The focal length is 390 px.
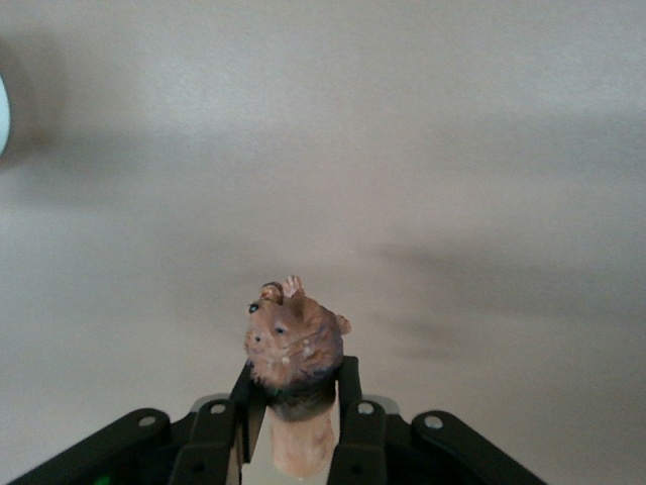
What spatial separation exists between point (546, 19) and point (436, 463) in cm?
22.9

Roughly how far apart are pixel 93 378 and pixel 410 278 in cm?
30.4

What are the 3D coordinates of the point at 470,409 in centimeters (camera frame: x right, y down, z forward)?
(10.8, 12.2, 29.1)

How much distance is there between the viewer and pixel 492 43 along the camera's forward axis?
21.8 centimetres

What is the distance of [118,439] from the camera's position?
10.3cm

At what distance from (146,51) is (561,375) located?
0.358m

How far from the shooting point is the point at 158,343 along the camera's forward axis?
330mm

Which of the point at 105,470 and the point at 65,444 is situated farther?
the point at 65,444

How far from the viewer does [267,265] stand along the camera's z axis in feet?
0.944

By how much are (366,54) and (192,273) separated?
0.199m

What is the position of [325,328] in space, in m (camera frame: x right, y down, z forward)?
(0.000, 0.028, 0.136)

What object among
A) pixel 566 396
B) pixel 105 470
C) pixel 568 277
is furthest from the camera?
pixel 566 396

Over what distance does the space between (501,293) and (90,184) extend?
0.309 metres

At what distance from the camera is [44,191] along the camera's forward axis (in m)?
0.307

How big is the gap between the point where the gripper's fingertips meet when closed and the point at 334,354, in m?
0.038

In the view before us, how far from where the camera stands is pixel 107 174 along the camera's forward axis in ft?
0.955

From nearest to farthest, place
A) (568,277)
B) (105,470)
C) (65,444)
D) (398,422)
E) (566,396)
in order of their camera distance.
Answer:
(105,470)
(398,422)
(568,277)
(566,396)
(65,444)

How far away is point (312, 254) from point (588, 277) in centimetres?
18.0

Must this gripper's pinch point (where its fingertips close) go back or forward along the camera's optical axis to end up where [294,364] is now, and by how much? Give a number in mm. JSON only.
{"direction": "back", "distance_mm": 39}

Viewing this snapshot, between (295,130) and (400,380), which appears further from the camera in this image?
(400,380)

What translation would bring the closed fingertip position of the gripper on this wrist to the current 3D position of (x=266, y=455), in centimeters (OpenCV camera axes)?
(-4.2, 12.2, 17.9)

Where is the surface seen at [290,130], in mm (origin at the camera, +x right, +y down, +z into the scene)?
(-23, -76, 255)

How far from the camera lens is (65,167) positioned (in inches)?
11.67

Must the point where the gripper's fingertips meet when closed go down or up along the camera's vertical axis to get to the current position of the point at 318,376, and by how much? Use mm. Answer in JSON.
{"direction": "up", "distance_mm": 18}

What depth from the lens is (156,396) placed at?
349mm

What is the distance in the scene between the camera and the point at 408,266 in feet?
0.876
